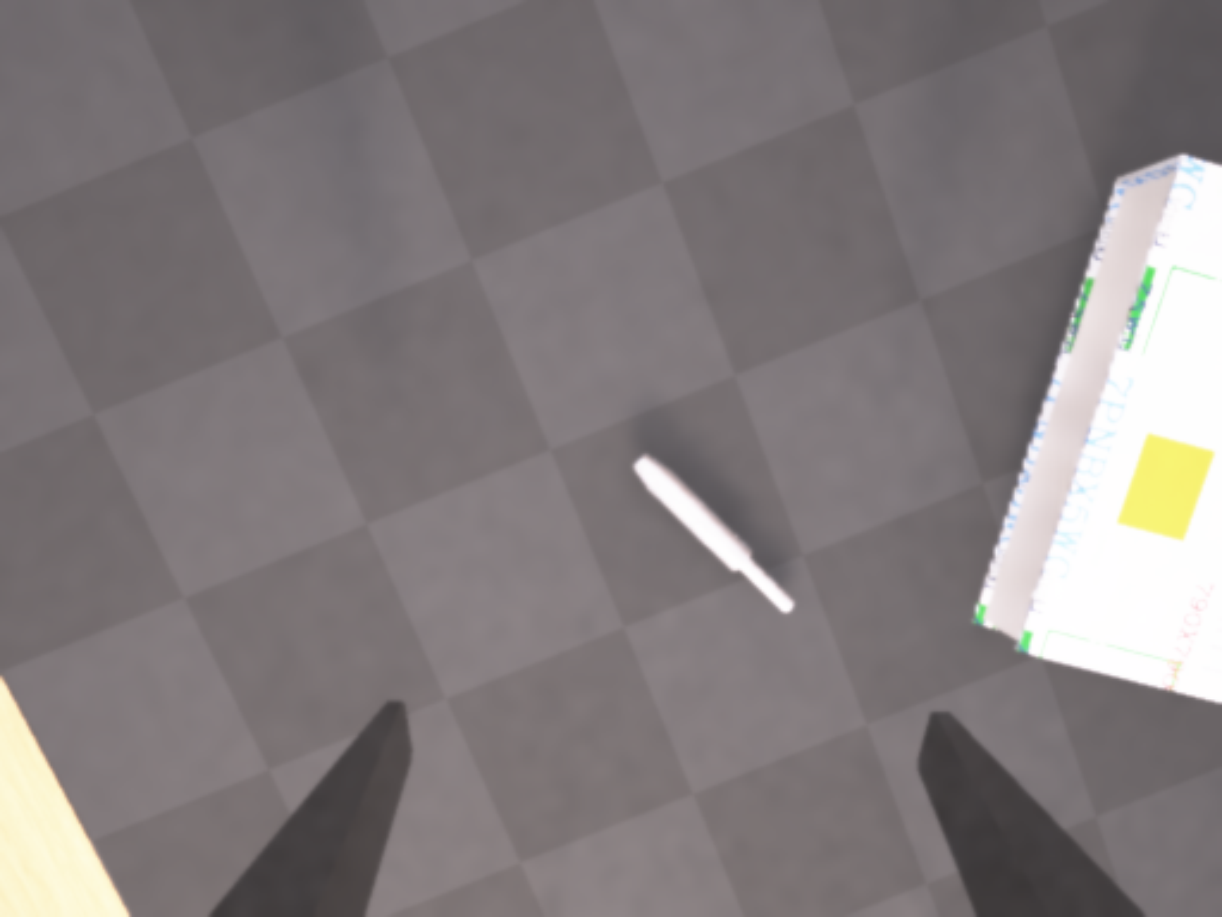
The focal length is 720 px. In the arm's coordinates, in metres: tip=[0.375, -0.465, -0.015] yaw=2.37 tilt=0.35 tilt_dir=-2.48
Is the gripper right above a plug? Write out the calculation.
Plug: at (707, 526)
Going straight down, the gripper lands at: (647, 655)
Error right in the image ≈ 0.013 m
Error up in the image ≈ 0.037 m
Image right, in the arm's axes = (cos(yaw), sin(yaw)) = (cos(2.37), sin(2.37)) = (-0.717, 0.697)
Image up, in the arm's axes = (-sin(yaw), cos(yaw)) = (-0.697, -0.717)
Move = error right × image right + error up × image up = 0.013 × (-0.717, 0.697) + 0.037 × (-0.697, -0.717) = (-0.035, -0.017) m
Goal = tip + move = (0.375, -0.465) + (-0.035, -0.017) = (0.340, -0.482) m
Distance to move = √((-0.035)² + (-0.017)²) = 0.039 m
Lined up (within 0.02 m)? 0.039 ≥ 0.02, so no
